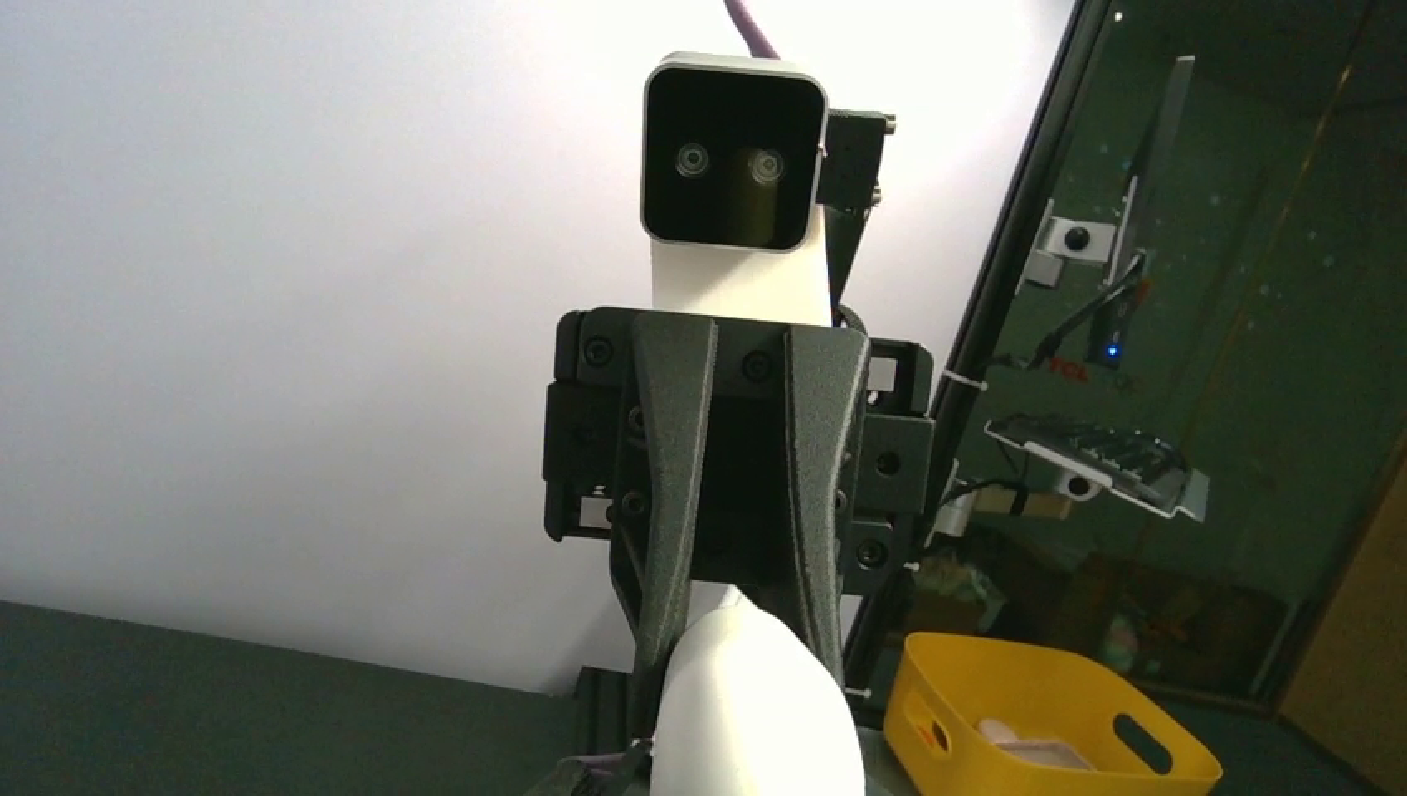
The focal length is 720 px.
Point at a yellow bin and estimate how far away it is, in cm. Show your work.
Position in the image: (1042, 689)
Endpoints: (886, 714), (1165, 714)
Span in the image = 1165 − 886 = 279 px
Physical span ≈ 32.5 cm
Distance = focal length × physical span / span in the image = 720 × 32.5 / 279 = 83.9 cm
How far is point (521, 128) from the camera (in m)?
0.657
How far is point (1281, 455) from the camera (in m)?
2.921
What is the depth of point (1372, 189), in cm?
265.3
